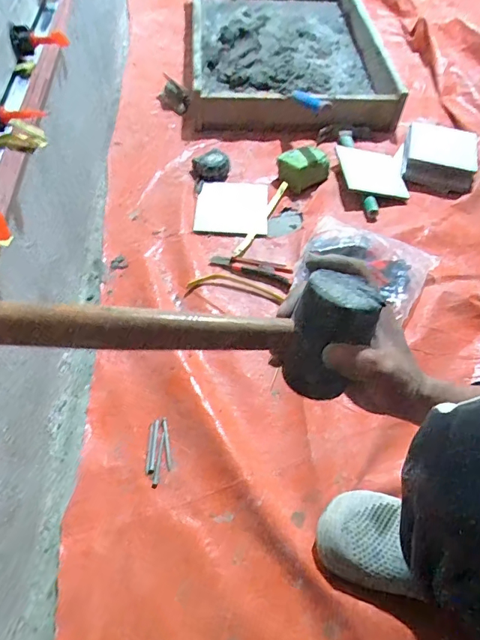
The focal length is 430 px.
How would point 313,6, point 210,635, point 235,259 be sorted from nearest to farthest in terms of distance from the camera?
point 210,635
point 235,259
point 313,6

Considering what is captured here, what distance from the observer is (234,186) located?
967mm

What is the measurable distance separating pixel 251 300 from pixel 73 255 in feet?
1.07

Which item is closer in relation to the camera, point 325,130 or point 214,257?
point 214,257

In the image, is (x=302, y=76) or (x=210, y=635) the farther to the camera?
(x=302, y=76)

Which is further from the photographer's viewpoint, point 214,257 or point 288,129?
point 288,129

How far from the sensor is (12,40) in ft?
1.62

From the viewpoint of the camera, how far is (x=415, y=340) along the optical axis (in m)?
0.76

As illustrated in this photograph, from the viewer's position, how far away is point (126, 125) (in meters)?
1.10

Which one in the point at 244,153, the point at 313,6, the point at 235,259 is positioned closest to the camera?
the point at 235,259

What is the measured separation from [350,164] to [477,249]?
0.39 m

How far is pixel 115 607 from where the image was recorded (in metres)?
0.53

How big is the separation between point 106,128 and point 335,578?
1.02 metres

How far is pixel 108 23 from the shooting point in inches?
44.50

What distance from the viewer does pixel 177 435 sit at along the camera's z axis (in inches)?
25.62

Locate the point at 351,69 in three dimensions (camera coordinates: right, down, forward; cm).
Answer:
(34.0, -76.6, 132.5)

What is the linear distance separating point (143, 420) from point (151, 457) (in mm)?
59

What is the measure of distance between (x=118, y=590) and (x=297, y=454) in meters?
0.29

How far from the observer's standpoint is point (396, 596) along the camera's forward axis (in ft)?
1.76

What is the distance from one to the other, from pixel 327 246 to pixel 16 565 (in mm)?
671

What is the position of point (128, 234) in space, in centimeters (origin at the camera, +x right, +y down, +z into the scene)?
(-23.1, -17.8, 89.9)

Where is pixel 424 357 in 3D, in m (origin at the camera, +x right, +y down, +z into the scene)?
(0.322, 0.066, 0.757)

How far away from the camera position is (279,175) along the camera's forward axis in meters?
1.02
